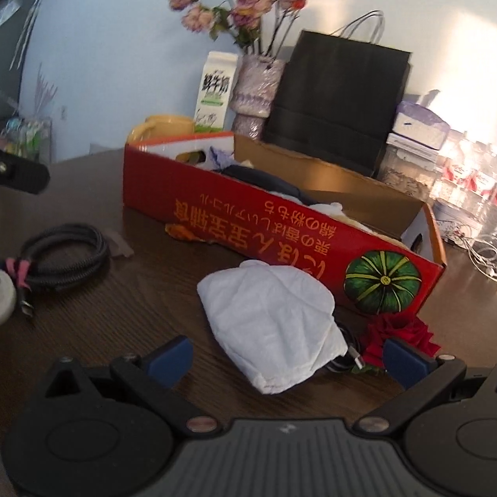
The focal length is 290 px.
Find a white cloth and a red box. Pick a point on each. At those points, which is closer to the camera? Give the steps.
White cloth: pixel (276, 324), depth: about 16.7 cm
Red box: pixel (249, 236), depth: about 24.5 cm
Depths: 16.7 < 24.5
Answer: white cloth
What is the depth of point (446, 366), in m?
0.080
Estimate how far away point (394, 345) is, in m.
0.117
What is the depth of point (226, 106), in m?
0.583
